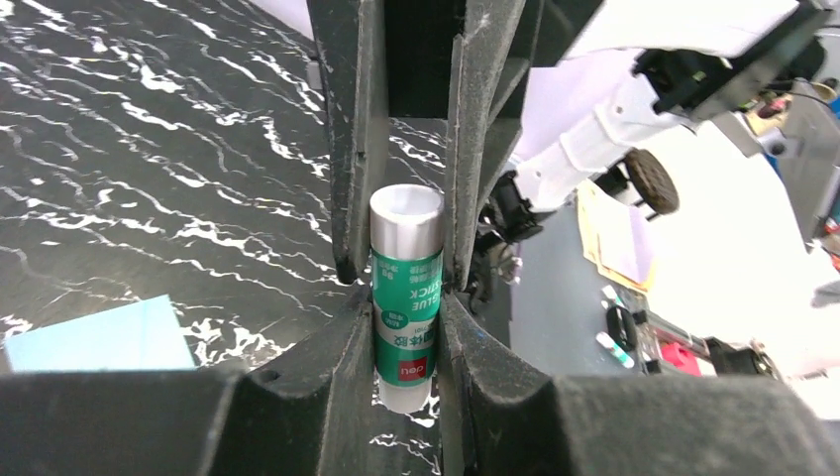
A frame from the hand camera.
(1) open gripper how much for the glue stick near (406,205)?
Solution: 0.018 meters.
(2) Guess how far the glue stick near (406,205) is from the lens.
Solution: 0.106 meters.
